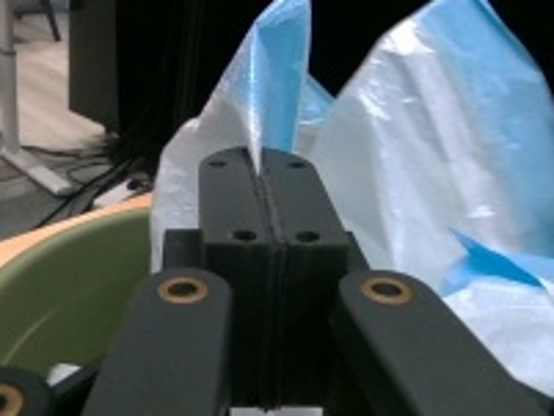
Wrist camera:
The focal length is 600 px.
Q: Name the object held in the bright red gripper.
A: The gripper is black, not red, and it is holding a blue and white plastic-like sheet.
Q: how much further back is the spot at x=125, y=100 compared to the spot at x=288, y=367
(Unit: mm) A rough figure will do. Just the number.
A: 1791
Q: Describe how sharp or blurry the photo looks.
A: Somewhat soft and blurry
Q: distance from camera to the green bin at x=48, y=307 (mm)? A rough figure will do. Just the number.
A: 237
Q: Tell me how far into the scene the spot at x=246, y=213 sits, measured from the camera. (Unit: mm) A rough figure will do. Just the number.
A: 95
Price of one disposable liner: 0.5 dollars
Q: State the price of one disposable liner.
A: 0.5 dollars
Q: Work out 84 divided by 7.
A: 12
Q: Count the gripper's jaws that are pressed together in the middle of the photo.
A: There are two jaws pressed together.
